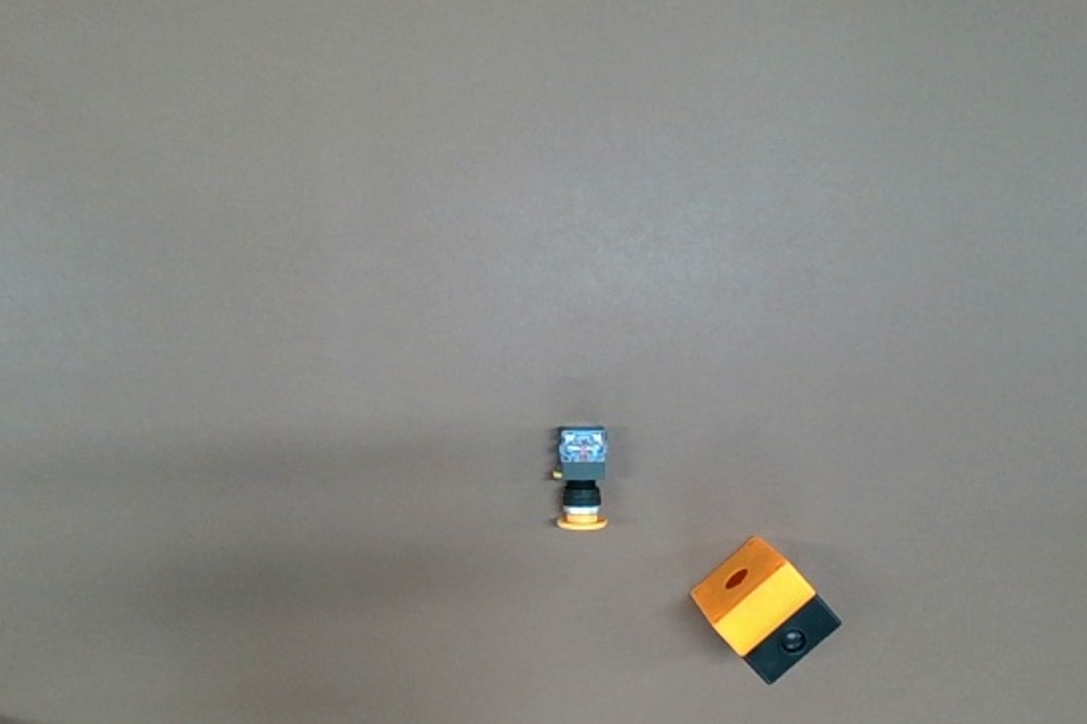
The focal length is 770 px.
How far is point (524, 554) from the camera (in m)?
0.609
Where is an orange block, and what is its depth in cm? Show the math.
Location: (756, 588)
Opposite edges: (715, 626), (788, 562)
Span in pixels = √((788 - 715)² + (626 - 562)²) = 97 px
Real span ≈ 6.9 cm
Depth = focal length · real span / span in pixels = 770 · 6.9 / 97 = 54.8 cm
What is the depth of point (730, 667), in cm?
63.3
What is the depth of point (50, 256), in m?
0.554
